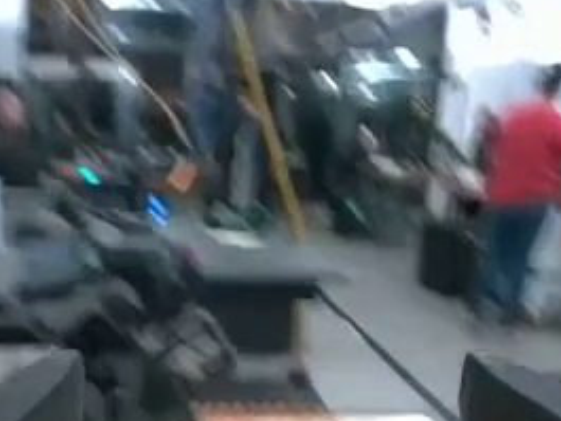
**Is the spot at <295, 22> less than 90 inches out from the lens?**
no

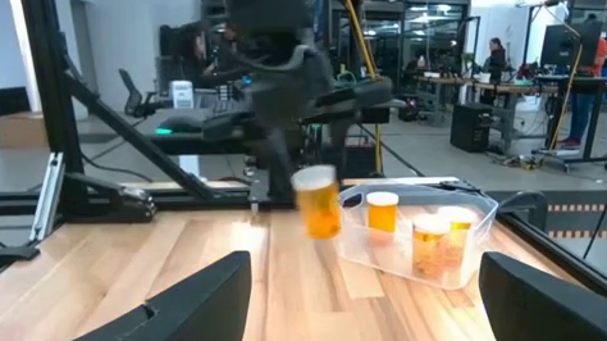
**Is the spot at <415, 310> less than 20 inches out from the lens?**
yes

